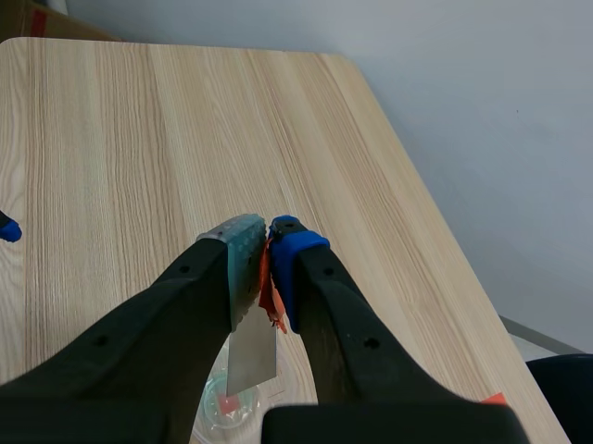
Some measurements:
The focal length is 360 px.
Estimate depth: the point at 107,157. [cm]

46.1 cm

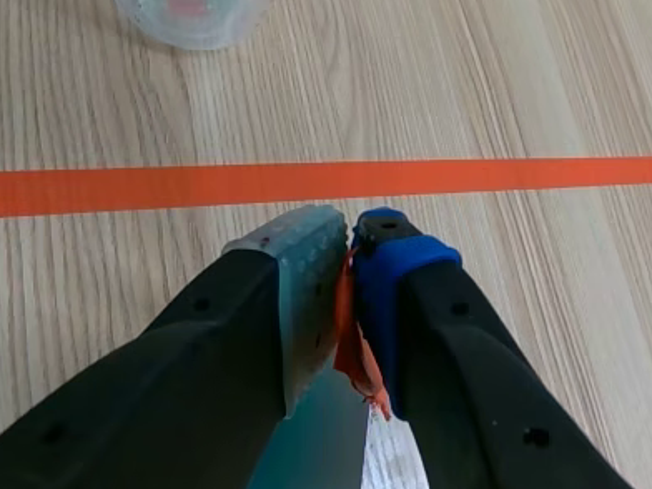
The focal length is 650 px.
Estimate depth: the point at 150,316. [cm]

28.2 cm

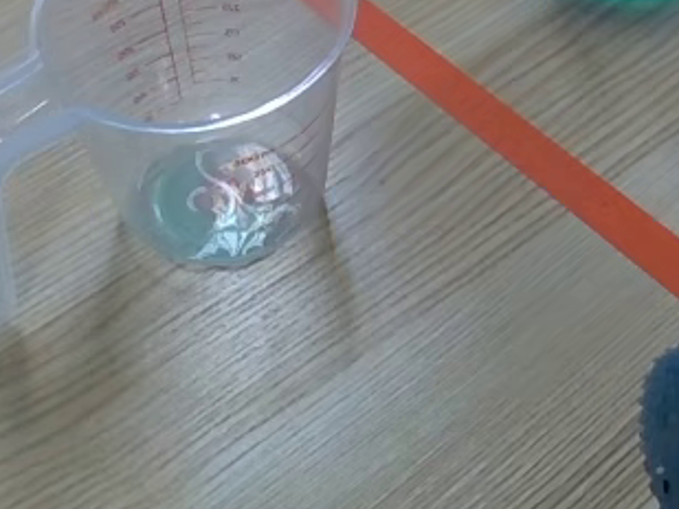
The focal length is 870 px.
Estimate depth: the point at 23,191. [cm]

31.6 cm

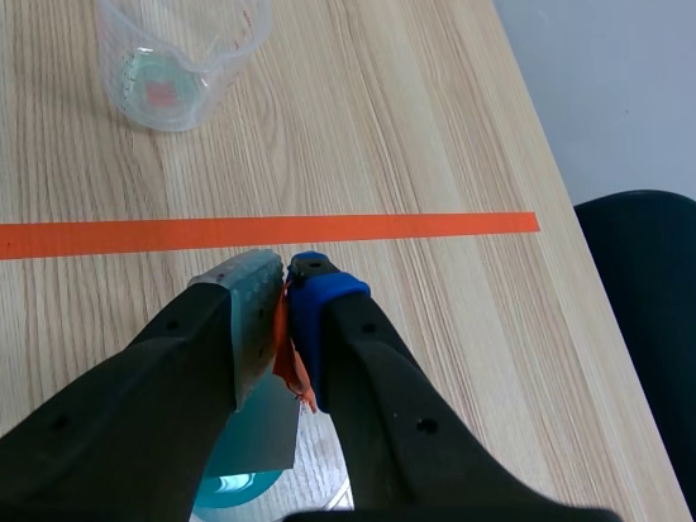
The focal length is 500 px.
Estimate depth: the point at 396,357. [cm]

8.2 cm

